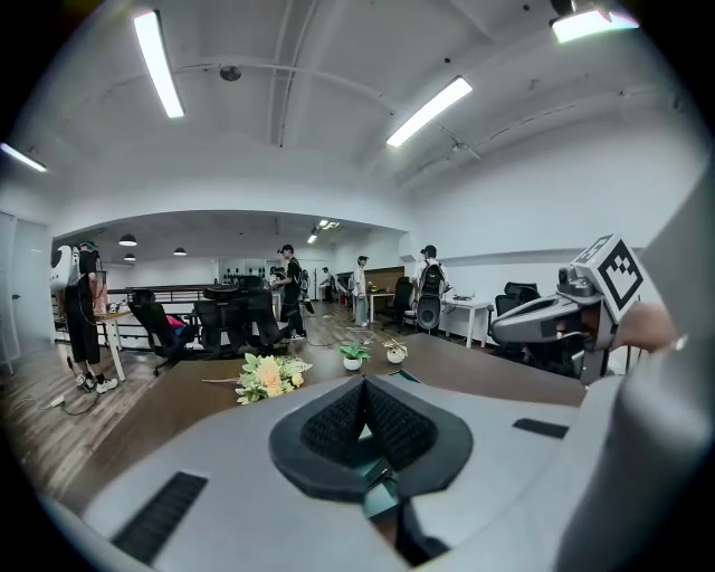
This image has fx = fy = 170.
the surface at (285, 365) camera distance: 1.5 feet
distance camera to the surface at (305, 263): 17.2 feet
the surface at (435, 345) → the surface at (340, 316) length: 13.9 feet
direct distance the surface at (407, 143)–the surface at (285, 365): 10.6 feet
